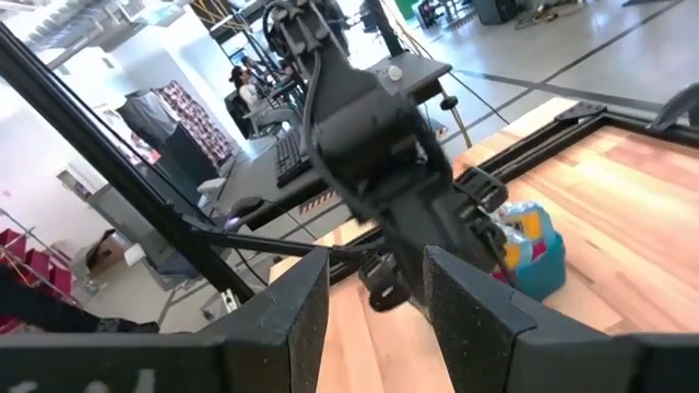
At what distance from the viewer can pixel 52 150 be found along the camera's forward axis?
4.138m

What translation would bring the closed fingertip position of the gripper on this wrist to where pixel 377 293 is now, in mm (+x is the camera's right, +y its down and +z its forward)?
(23, 81, 268)

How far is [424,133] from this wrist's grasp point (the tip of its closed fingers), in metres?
0.171

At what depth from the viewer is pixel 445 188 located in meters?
0.272

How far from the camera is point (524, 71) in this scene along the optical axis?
10.262ft

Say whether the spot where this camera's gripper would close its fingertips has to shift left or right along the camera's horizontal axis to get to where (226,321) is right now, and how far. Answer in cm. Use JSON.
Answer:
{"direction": "left", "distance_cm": 3.2}

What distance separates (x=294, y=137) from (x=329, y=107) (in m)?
1.090

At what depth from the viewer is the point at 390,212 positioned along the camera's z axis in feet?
0.879

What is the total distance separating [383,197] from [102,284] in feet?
17.561

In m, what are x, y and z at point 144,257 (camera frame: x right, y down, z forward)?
(-1.219, 0.349, 2.130)

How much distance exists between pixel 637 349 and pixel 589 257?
0.491m

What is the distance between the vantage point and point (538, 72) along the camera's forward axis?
2972 mm

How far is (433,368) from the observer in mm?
433

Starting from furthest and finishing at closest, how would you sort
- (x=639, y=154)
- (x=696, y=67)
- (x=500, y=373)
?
(x=696, y=67) > (x=639, y=154) > (x=500, y=373)

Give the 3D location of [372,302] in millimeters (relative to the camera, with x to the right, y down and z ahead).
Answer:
(29, 111, 379)

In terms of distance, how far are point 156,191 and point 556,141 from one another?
687 millimetres

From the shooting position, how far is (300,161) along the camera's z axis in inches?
41.51

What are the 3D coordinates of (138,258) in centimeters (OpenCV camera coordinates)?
(-120.3, 34.0, 203.4)

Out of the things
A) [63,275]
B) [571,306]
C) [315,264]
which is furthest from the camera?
[63,275]

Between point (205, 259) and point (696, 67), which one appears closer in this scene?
point (205, 259)

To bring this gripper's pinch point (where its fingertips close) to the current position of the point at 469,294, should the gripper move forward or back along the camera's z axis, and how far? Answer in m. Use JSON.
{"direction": "back", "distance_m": 0.035}

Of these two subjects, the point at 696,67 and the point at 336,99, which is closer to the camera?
the point at 336,99

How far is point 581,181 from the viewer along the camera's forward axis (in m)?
0.548

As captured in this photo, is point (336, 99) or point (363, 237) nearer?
point (336, 99)

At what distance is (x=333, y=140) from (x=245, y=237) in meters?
0.407

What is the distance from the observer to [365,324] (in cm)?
54.9

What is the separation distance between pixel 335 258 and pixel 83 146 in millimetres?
428
